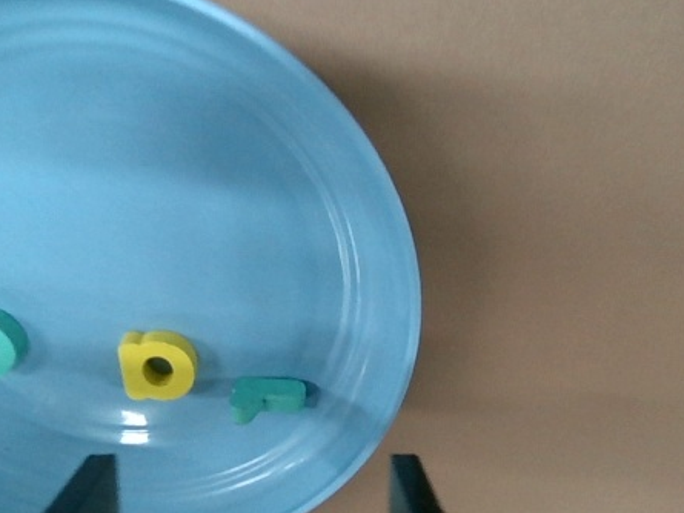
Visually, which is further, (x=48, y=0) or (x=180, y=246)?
(x=180, y=246)

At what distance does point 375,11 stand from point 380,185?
49 millimetres

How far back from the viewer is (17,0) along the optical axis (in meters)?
0.146

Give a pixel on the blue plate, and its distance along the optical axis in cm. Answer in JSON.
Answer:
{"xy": [26, 108], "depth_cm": 16.5}

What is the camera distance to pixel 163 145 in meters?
0.172

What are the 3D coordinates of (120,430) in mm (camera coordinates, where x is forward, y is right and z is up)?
(213, -81, -64)

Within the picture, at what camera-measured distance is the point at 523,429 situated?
23.1 centimetres

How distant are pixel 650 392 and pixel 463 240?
9.6cm

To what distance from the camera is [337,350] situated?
0.659ft

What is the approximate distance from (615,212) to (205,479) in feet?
0.558

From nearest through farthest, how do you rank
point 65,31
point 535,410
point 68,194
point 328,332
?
point 65,31
point 68,194
point 328,332
point 535,410

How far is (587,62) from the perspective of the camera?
0.576 ft

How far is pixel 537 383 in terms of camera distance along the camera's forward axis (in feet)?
0.728

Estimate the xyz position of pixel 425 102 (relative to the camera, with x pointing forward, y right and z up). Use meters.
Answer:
(0.177, 0.024, 0.045)

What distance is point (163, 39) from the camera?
0.156 meters

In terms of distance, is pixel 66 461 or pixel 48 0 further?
pixel 66 461

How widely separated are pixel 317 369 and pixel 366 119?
8.6 cm

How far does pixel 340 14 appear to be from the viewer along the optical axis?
166 mm
